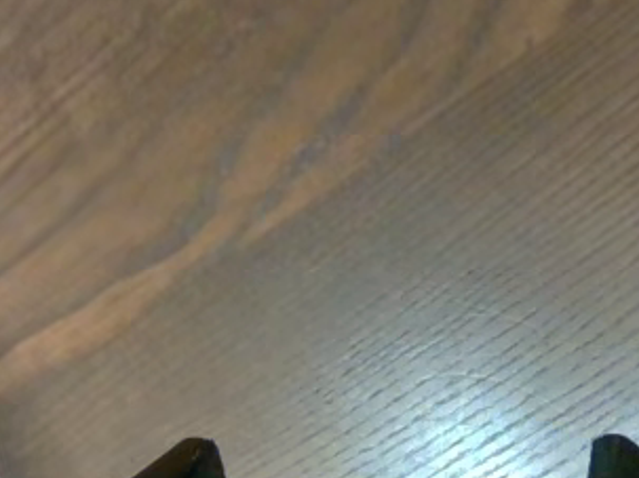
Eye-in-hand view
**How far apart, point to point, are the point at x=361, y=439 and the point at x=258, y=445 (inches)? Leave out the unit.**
1.7

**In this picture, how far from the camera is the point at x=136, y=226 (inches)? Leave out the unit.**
10.8

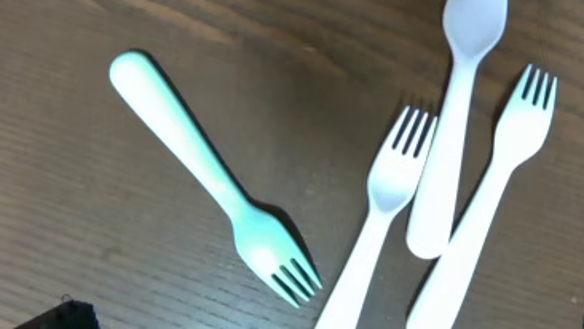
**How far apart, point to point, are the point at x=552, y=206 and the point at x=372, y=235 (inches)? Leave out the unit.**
3.9

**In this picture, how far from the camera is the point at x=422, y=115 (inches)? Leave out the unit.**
10.6

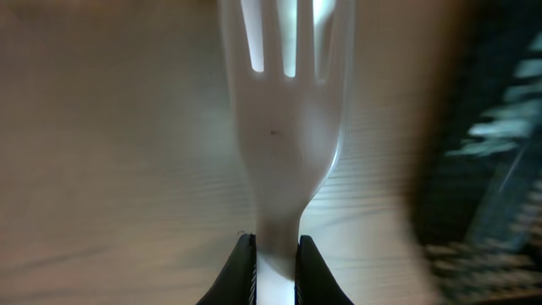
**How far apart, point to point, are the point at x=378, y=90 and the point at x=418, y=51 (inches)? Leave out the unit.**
1.3

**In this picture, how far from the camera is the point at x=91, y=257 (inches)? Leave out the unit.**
9.5

